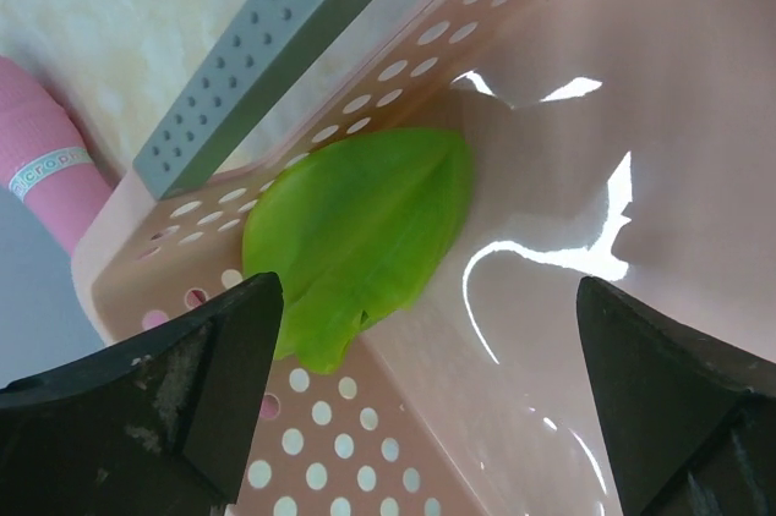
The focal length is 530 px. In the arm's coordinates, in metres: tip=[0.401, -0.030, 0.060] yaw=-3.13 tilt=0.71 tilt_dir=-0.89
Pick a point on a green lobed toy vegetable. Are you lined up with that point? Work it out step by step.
Green lobed toy vegetable: pixel (356, 219)
Where the gripper would land if it went straight down: (479, 246)
Error right in the picture ≈ -0.019 m
Error up in the picture ≈ 0.020 m
Picture right, in the arm's axes = (cos(yaw), sin(yaw)) = (cos(-3.13), sin(-3.13)) = (-1.000, -0.012)
Picture up, in the arm's axes = (-sin(yaw), cos(yaw)) = (0.012, -1.000)
Move = error right × picture right + error up × picture up = -0.019 × (-1.000, -0.012) + 0.020 × (0.012, -1.000) = (0.019, -0.020) m
New position = tip + move = (0.401, -0.030) + (0.019, -0.020) = (0.420, -0.050) m
Length of the move = √(0.019² + (-0.020)²) = 0.028 m
Lined up (within 0.02 m)? 0.028 ≥ 0.02, so no
